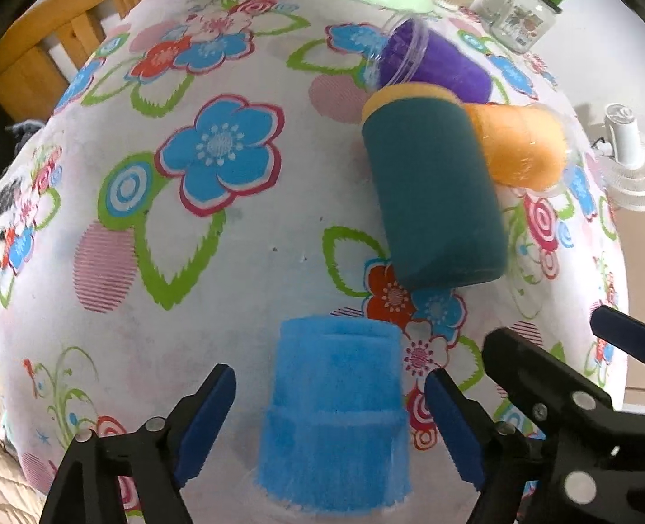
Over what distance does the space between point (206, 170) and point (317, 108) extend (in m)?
0.088

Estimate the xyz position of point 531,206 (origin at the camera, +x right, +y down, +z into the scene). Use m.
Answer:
(0.181, -0.054, 0.189)

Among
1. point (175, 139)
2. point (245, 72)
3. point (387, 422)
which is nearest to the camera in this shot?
point (387, 422)

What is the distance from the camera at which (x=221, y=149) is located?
0.526 ft

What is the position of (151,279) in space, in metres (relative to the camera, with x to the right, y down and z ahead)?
(-0.098, 0.008, 0.137)

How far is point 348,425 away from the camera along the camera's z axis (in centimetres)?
7.9

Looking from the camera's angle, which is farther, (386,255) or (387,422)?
(386,255)

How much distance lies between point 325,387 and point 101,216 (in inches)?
6.84

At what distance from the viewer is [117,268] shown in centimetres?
13.5

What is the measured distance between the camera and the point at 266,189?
0.517ft

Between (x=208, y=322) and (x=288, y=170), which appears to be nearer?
(x=208, y=322)

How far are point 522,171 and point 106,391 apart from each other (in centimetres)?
30.1

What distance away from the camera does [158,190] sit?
0.149 m

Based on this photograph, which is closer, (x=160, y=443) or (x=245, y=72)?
(x=160, y=443)

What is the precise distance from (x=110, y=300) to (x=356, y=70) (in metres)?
0.247

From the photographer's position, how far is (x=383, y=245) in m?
0.160

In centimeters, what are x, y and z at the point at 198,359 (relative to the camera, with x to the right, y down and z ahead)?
(-6.7, 5.1, 13.2)

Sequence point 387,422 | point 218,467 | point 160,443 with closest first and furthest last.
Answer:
point 160,443 → point 387,422 → point 218,467

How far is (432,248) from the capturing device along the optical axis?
4.56 inches

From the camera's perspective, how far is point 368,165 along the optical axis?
0.561 ft

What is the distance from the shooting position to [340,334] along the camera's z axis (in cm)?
9.5

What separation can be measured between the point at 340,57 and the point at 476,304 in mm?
227

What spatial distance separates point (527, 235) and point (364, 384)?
0.626 feet
